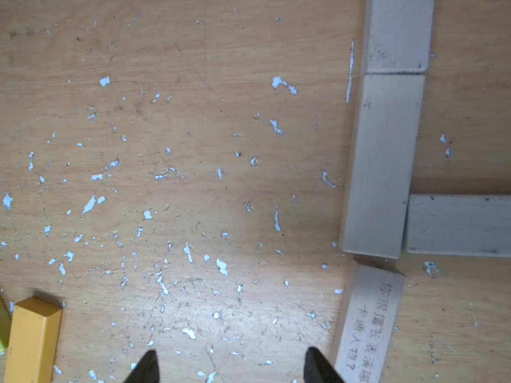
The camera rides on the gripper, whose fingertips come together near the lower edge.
Along the approach direction, how far must the gripper still advance to reach the pale printed block at [368, 333]? Reply in plain English.
Still 42 mm.
Sideways distance, fingertips to the pale printed block at [368, 333]? Reply in plain English.
Something like 78 mm right.
